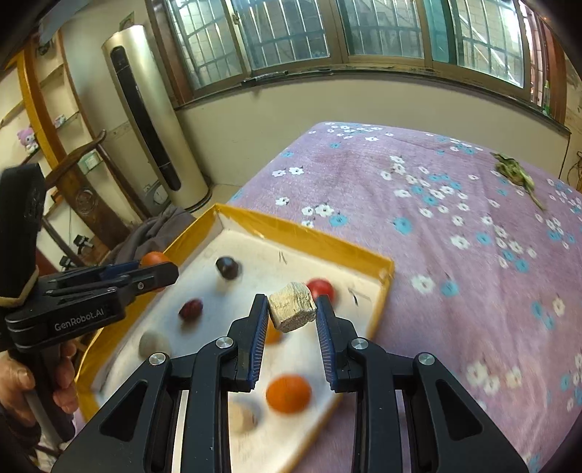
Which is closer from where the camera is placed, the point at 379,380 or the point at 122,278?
the point at 379,380

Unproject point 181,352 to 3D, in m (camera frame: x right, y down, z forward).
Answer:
(-0.111, 0.113, 0.191)

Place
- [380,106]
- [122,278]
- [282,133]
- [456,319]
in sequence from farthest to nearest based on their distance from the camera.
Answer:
[282,133]
[380,106]
[456,319]
[122,278]

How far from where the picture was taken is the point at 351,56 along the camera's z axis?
2.826 feet

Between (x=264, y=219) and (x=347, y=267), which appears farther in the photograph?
(x=264, y=219)

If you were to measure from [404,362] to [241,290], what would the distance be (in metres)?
0.190

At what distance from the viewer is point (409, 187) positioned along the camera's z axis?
300mm

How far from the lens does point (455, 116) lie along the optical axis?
726 millimetres

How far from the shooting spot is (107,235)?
2.104 ft

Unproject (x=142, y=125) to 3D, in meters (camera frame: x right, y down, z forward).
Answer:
(-1.071, -0.852, 1.201)

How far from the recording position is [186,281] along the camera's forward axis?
0.252 meters

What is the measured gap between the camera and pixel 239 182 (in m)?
1.883

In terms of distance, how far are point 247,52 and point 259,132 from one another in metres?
0.618

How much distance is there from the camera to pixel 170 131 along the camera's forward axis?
4.561 feet

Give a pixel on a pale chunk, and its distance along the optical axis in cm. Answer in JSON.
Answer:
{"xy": [292, 306], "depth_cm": 11.0}

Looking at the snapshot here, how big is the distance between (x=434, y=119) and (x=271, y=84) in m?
0.923

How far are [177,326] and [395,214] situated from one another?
11.76 inches

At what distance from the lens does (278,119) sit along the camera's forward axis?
1.242m
